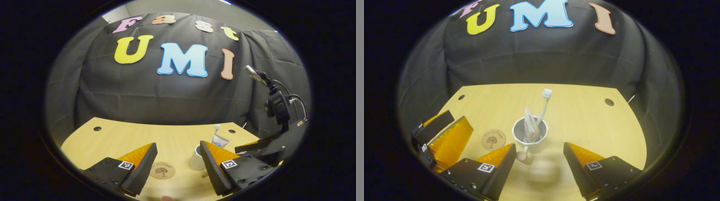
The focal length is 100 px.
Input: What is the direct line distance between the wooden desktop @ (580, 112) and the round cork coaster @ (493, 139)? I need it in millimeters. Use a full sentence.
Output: In the real scene, the wooden desktop @ (580, 112) and the round cork coaster @ (493, 139) are separated by 331 mm, point to point.
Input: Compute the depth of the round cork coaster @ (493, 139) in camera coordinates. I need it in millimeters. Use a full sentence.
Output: The estimated depth of the round cork coaster @ (493, 139) from the camera is 254 mm.
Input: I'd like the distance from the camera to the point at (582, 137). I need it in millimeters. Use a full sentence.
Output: In this image, the depth of the point at (582, 137) is roughly 254 mm.
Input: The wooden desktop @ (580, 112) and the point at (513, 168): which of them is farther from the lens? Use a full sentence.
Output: Given the wooden desktop @ (580, 112) and the point at (513, 168), the farther one from the lens is the wooden desktop @ (580, 112).
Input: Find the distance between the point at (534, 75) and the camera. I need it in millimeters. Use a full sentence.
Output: The distance between the lens and the point at (534, 75) is 561 mm.
